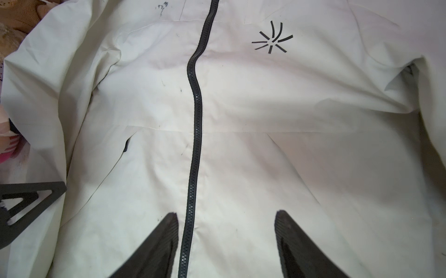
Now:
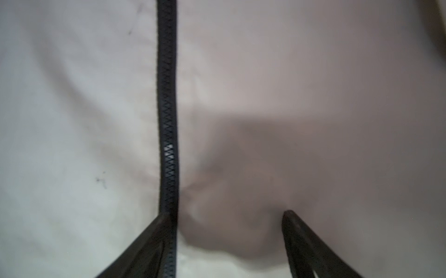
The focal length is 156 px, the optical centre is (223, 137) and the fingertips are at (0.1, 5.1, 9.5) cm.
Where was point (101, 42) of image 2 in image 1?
[170, 157]
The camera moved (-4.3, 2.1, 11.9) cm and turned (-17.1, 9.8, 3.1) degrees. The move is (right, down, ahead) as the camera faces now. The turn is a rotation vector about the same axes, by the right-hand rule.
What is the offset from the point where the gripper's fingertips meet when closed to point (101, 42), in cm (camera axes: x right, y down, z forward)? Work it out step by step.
In image 1: (170, 157)
Lens distortion: small, but non-square pixels can throw off triangulation
Depth ≈ 9.6 cm
Right of the camera ≈ -7.5 cm
Down from the camera ≈ -5.4 cm
Offset = (right, down, depth) − fingertips = (-7.5, -5.4, 9.6) − (0.1, 5.1, 9.5) = (-7.6, -10.5, 0.1) cm
Would the fingertips close on that exact spot? no
